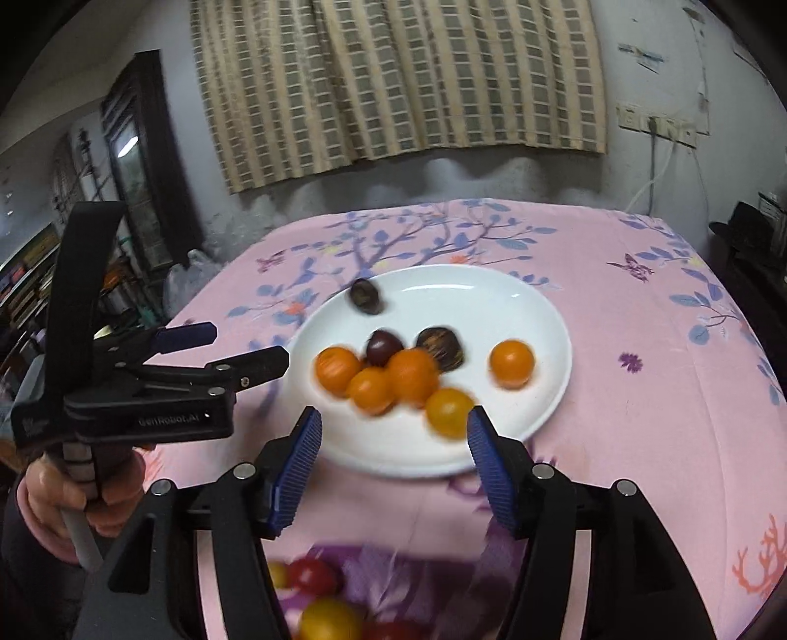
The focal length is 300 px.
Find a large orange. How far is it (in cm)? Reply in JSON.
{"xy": [412, 376], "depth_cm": 21.9}
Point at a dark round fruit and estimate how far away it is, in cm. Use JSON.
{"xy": [364, 296], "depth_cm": 32.7}
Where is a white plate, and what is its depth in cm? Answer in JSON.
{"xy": [541, 315], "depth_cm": 26.1}
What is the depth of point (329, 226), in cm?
59.1
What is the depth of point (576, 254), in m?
0.369
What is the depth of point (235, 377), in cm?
12.8
